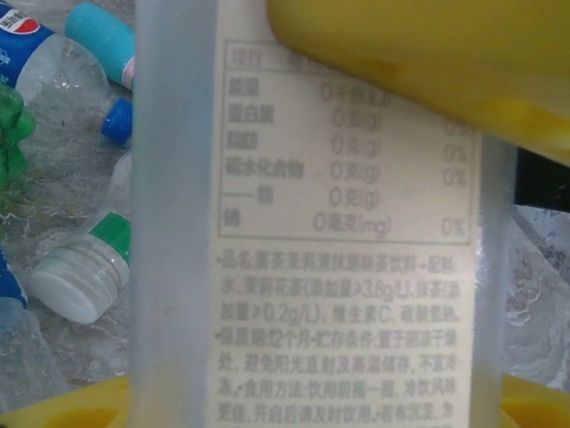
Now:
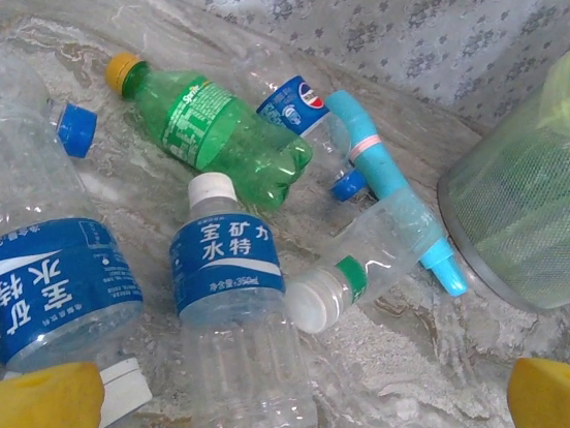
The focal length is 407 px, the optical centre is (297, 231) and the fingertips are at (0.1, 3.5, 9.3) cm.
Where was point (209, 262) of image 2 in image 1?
out of view
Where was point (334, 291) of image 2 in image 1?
[92, 269]
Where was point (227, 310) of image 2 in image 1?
out of view
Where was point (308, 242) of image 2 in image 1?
[85, 208]
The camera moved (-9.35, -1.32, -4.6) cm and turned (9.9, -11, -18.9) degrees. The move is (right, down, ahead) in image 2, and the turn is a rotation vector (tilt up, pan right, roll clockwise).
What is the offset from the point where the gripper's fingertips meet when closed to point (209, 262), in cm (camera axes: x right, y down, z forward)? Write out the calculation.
Match in image 1: out of view, so can't triangulate
Estimated depth ≈ 21.1 cm
Right of the camera = (x − centre x) × depth ÷ focal length = (209 − 297) × 21.1 ÷ 407 = -4.6 cm
Down from the camera = (y − centre y) × depth ÷ focal length = (262 − 231) × 21.1 ÷ 407 = 1.6 cm
Offset = (right, down, depth) − fingertips = (-4.6, 1.6, 21.1) − (0.1, 3.5, 9.3) = (-4.7, -1.9, 11.8) cm
Between the fingers? no
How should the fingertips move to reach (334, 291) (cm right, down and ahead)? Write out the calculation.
Match in image 1: (92, 269)
Lens distortion: small
With the camera's turn undone = (92, 269) rotated by (-9.9, 11, 18.9) degrees = (167, 282)
Shift in x = 167 − 334 = -167 px
Pixels from centre = 167 − 297 = -130 px
Depth = (focal length × move right − pixels from centre × move ahead) ÷ shift = (407 × (-9.35) − (-130) × (-4.6)) ÷ (-167) = (-3805.45 − 598) ÷ (-167) = -4403.45 ÷ (-167) = 26.4 cm
Right of the camera = (x − centre x) × depth ÷ focal length = (334 − 297) × 26.4 ÷ 407 = 2.4 cm
Down from the camera = (y − centre y) × depth ÷ focal length = (291 − 231) × 26.4 ÷ 407 = 3.9 cm
Offset = (right, down, depth) − fingertips = (2.4, 3.9, 26.4) − (0.1, 3.5, 9.3) = (2.3, 0.4, 17.1) cm
Between the fingers? no
